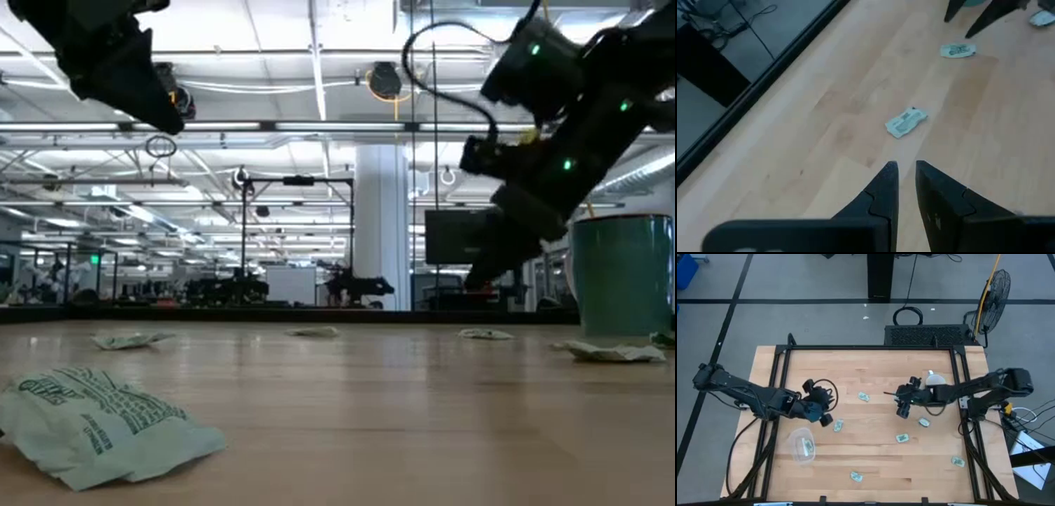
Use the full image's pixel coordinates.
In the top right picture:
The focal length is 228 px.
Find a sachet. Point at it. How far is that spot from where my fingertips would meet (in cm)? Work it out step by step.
Where the fingertips would meet: at (904, 168), depth: about 11.0 cm
Sachet: at (905, 121), depth: about 33.0 cm
Forward = object depth - fingertip depth = 33.0 - 11.0 = 22.0 cm
Right of the fingertips: about 2.2 cm
Down from the fingertips: about -2.8 cm
Total distance = sqrt(forward^2 + right^2 + down^2) = sqrt(22.0^2 + 2.2^2 + (-2.8)^2) = 22.3 cm
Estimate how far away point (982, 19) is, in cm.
30.6
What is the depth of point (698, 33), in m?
1.272
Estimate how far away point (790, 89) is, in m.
0.407
